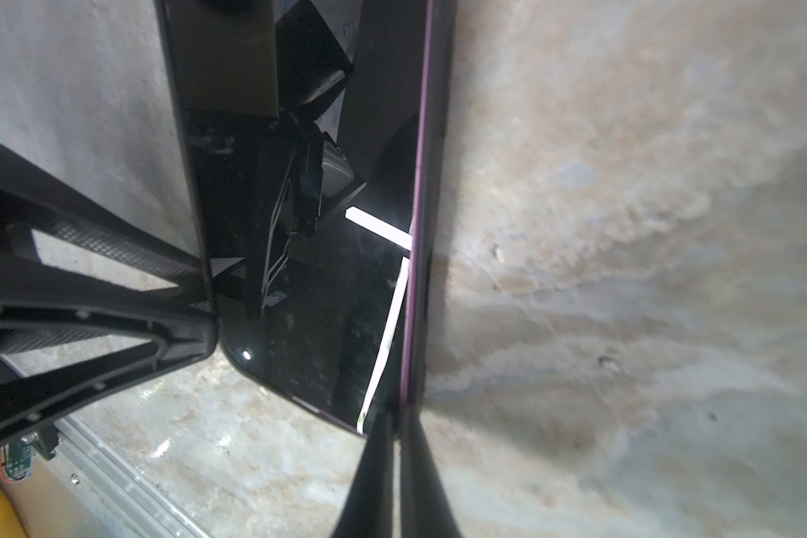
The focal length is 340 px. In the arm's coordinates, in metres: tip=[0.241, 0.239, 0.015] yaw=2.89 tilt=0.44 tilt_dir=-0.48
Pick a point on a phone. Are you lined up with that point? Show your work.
Phone: pixel (359, 54)
Going straight down, the gripper lands at: (409, 399)
Offset right in the picture ~ -0.012 m
Offset up in the picture ~ 0.089 m
Picture right, in the arm's axes = (cos(yaw), sin(yaw)) = (cos(2.89), sin(2.89)) = (-0.969, 0.249)
Picture up, in the arm's axes = (-sin(yaw), cos(yaw)) = (-0.249, -0.969)
Move = offset right * picture right + offset up * picture up = -0.012 * (-0.969, 0.249) + 0.089 * (-0.249, -0.969) = (-0.011, -0.089) m
Target = tip + move = (0.241, 0.239) + (-0.011, -0.089) = (0.230, 0.150) m
Distance to move = sqrt((-0.011)**2 + (-0.089)**2) = 0.090 m
Lined up (within 0.02 m)? 0.090 >= 0.02, so no
